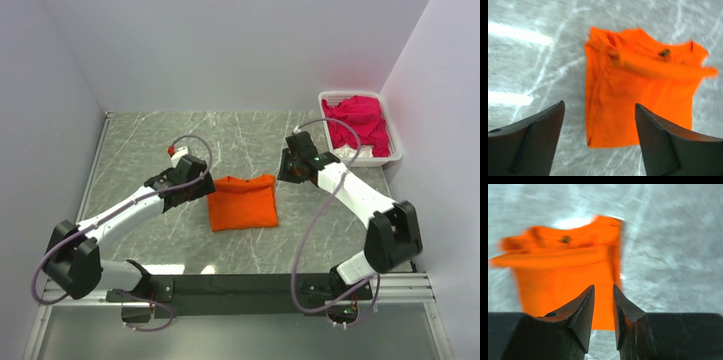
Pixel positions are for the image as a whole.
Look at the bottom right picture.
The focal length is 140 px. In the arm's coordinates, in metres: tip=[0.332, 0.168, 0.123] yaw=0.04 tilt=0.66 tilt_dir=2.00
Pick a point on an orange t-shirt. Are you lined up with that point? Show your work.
Orange t-shirt: at (561, 272)
Going straight down, the gripper lands at: (624, 264)
Error right in the picture: about -0.118 m
Error up in the picture: about -0.018 m
Picture right, in the arm's axes = (cos(yaw), sin(yaw)) = (cos(0.04), sin(0.04)) = (0.999, 0.040)
Picture up, in the arm's axes = (-sin(yaw), cos(yaw)) = (-0.040, 0.999)
Move = error right * picture right + error up * picture up = -0.118 * (0.999, 0.040) + (-0.018) * (-0.040, 0.999) = (-0.117, -0.023) m
Goal = tip + move = (0.332, 0.168) + (-0.117, -0.023) = (0.215, 0.145) m
Distance to move = sqrt((-0.117)^2 + (-0.023)^2) = 0.119 m
Lined up (within 0.02 m)? 0.119 >= 0.02, so no
